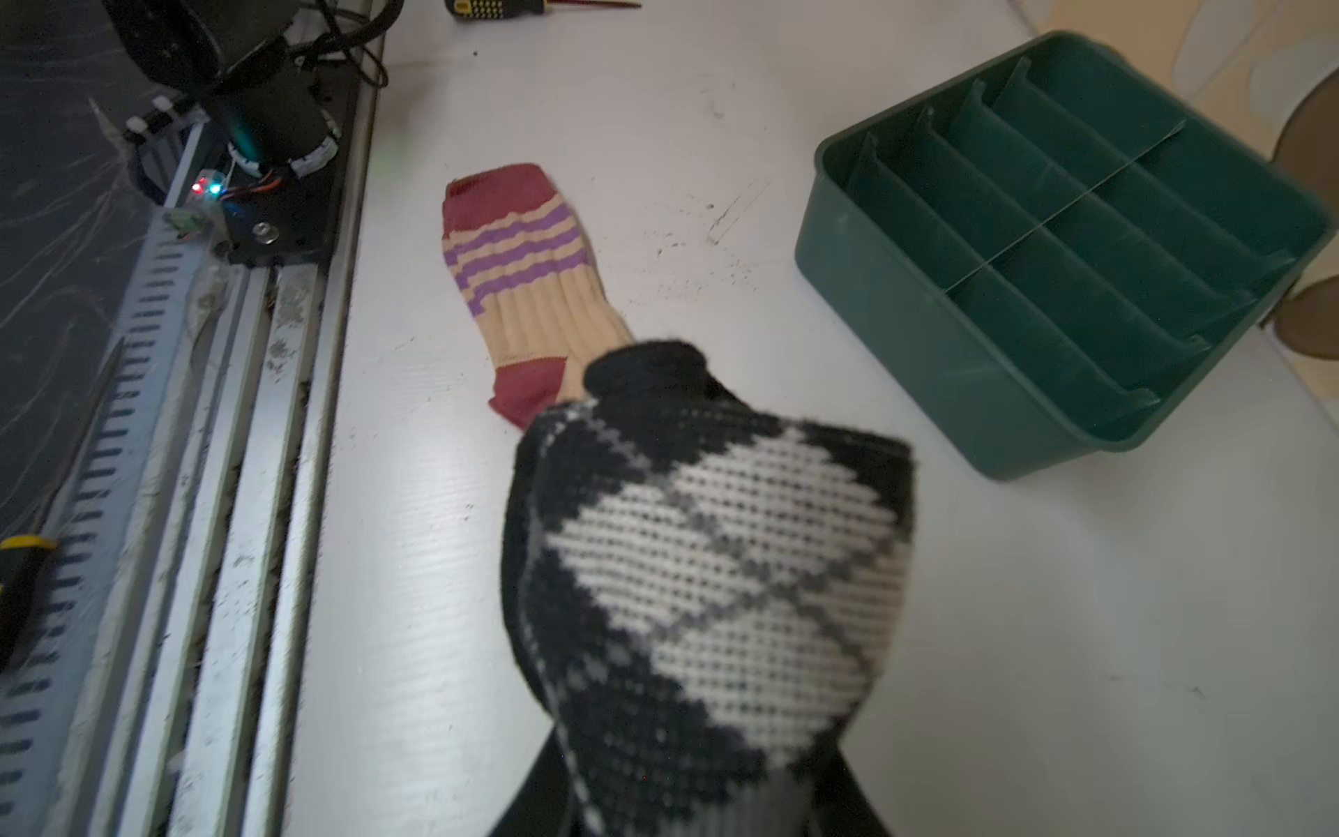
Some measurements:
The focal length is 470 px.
Operator: Which way across the photo must the sock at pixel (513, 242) be dragged so that it reaches the green divided tray at pixel (1053, 242)? Answer right or left.
Robot: right
Operator: Does the green divided tray at pixel (1053, 242) have a width above 60 cm? Write 1 for yes and 0 for no.
Robot: 0
